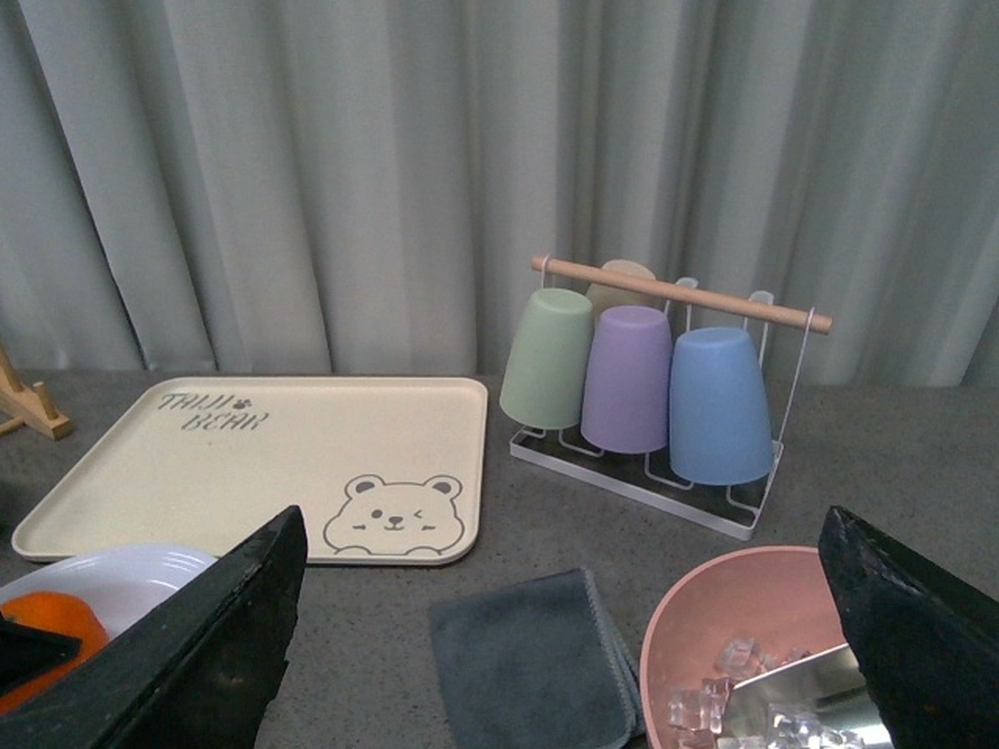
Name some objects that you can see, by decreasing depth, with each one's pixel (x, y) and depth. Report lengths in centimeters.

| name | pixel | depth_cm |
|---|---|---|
| wooden stand | [33, 406] | 63.4 |
| cream bear tray | [378, 470] | 59.1 |
| green cup | [542, 387] | 53.2 |
| cup drying rack | [735, 511] | 52.5 |
| purple cup | [625, 409] | 49.9 |
| blue cup | [720, 422] | 45.8 |
| white plate | [120, 584] | 44.1 |
| dark gray cloth | [539, 663] | 40.2 |
| pink bowl | [735, 620] | 37.6 |
| clear ice cube | [739, 659] | 37.0 |
| clear ice cube | [715, 693] | 35.0 |
| clear ice cube | [687, 709] | 34.2 |

